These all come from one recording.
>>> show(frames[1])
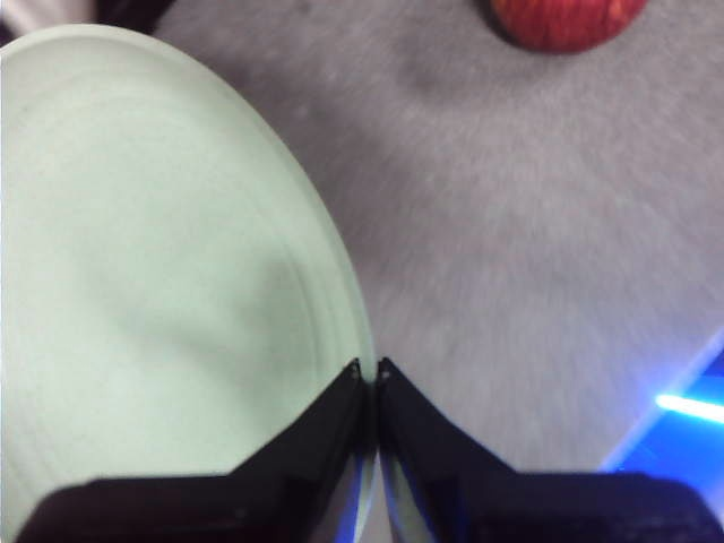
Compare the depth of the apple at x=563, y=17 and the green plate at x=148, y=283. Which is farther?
the apple
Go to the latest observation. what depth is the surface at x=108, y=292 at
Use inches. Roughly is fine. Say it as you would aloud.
seven inches
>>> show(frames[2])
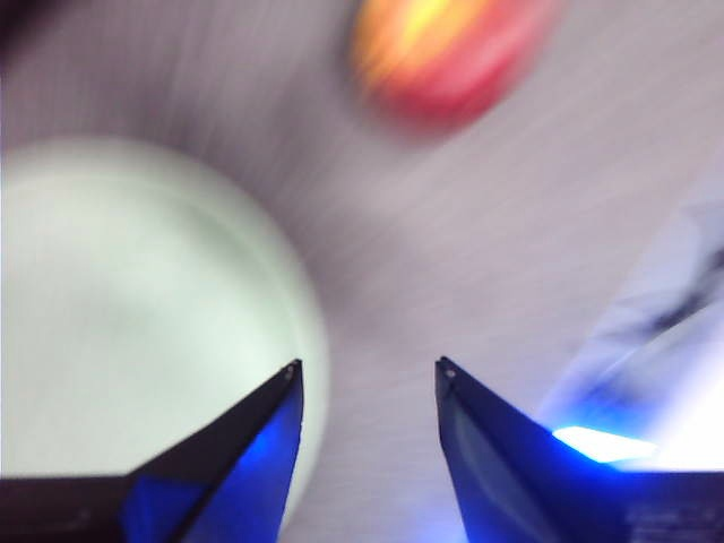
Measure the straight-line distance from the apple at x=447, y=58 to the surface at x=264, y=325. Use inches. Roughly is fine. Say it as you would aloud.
six inches
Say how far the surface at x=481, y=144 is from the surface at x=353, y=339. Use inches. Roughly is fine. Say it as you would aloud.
five inches
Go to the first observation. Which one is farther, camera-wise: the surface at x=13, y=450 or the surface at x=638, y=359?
the surface at x=638, y=359
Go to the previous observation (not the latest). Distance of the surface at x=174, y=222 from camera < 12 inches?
yes
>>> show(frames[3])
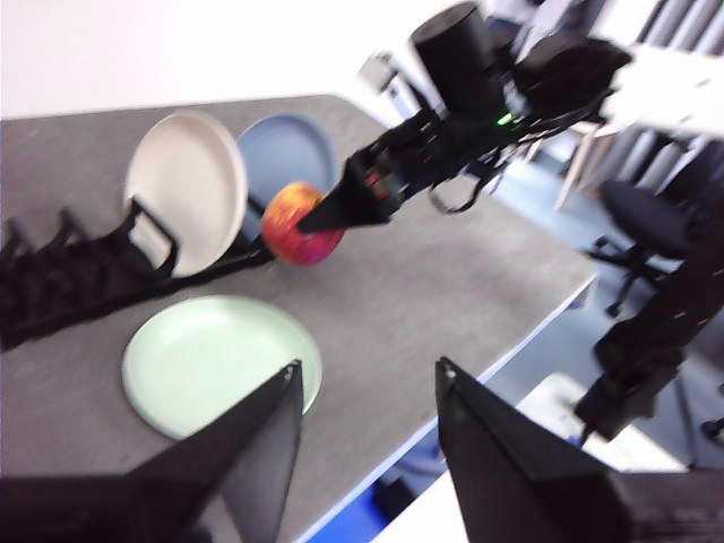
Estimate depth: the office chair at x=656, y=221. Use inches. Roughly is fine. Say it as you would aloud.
eighty-eight inches
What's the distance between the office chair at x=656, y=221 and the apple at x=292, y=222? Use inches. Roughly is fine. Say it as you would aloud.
eighty-five inches
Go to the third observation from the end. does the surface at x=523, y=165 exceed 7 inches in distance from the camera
yes
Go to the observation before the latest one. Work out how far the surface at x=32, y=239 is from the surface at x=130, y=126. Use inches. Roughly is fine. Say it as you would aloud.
three inches
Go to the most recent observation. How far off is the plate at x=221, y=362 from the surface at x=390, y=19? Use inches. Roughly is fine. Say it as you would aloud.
forty-four inches
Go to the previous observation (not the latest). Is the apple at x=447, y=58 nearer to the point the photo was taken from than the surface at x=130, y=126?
yes
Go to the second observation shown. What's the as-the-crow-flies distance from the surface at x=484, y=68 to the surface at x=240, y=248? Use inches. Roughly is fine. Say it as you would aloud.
six inches
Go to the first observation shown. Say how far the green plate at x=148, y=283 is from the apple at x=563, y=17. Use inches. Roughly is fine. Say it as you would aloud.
eight inches
